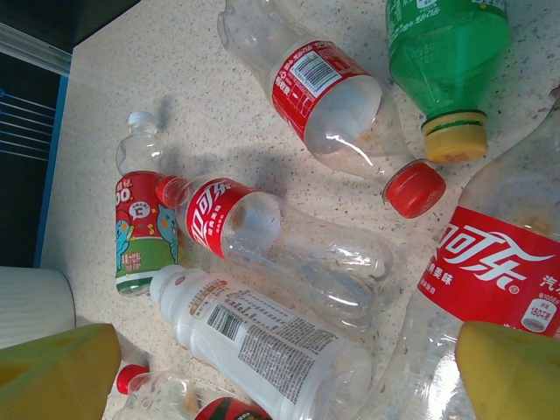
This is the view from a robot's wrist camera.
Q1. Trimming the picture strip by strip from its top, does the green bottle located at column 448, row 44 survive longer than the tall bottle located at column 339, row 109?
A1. No.

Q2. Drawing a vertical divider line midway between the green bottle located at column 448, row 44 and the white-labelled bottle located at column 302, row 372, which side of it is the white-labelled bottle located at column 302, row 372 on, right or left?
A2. Left.

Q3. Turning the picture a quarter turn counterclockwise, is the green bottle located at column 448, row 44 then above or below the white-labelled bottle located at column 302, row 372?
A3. Above.

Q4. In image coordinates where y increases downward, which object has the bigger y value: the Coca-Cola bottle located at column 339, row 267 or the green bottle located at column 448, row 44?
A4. The Coca-Cola bottle.

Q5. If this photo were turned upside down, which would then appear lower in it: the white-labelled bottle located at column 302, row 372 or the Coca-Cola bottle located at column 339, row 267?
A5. The Coca-Cola bottle.

